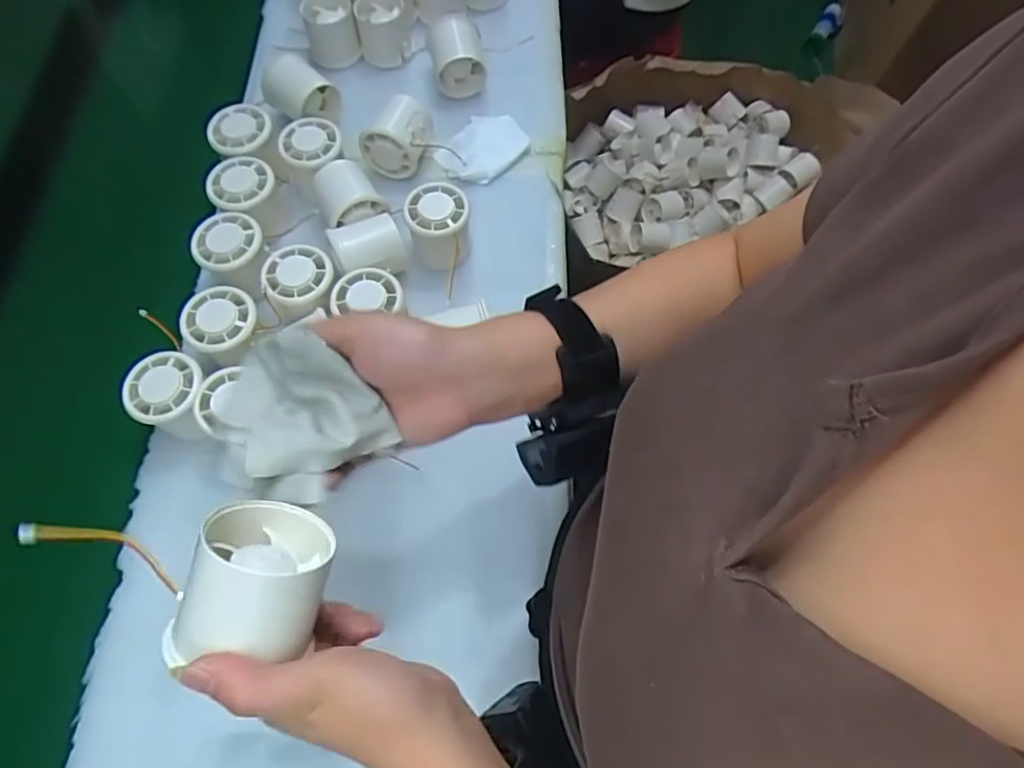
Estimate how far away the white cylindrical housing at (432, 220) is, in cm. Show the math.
Endpoints: (436, 181), (436, 270)
True span ≈ 7.7 cm
Apparent span = 270 - 181 = 89 px
Focal length ≈ 610 px
Distance from the camera = focal length * true span / apparent span = 610 * 7.7 / 89 = 52.8 cm
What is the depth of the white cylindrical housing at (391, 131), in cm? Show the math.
Endpoints: (426, 108), (372, 169)
True span ≈ 7.8 cm
Apparent span = sqrt((426 - 372)^2 + (169 - 108)^2) = 81 px
Distance from the camera = focal length * true span / apparent span = 610 * 7.8 / 81 = 58.7 cm
